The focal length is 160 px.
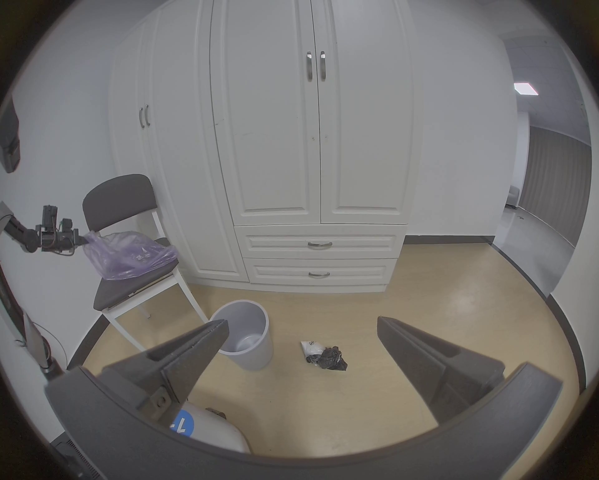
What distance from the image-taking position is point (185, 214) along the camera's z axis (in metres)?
0.715

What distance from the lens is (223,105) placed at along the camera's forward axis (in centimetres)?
46.0

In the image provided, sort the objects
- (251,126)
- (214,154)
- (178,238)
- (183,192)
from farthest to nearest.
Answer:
(178,238), (183,192), (214,154), (251,126)

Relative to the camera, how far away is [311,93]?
1.415 feet

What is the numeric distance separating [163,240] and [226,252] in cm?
34.1

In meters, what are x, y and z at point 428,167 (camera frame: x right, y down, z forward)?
(0.982, -0.560, 0.958)

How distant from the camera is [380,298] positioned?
846mm

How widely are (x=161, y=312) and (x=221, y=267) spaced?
0.536 metres

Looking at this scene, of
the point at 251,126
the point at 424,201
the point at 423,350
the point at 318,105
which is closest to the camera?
the point at 423,350

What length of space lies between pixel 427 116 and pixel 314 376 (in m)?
1.674

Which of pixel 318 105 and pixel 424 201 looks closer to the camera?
pixel 318 105

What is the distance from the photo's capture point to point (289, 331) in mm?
723

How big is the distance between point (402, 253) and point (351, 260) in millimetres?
734

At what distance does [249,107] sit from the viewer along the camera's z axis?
18.29 inches

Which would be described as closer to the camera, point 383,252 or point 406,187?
point 406,187

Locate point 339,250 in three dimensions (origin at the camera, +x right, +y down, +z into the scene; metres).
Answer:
(0.188, 0.042, 0.742)

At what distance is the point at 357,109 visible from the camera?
44.4 centimetres

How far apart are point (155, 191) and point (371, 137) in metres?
1.032

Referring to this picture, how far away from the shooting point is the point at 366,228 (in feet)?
2.208

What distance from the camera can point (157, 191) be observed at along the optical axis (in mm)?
656

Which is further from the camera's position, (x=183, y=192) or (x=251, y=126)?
(x=183, y=192)

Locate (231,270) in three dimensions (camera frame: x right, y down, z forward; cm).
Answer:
(-38.5, 16.8, 87.9)

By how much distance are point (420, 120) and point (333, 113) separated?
0.334 m
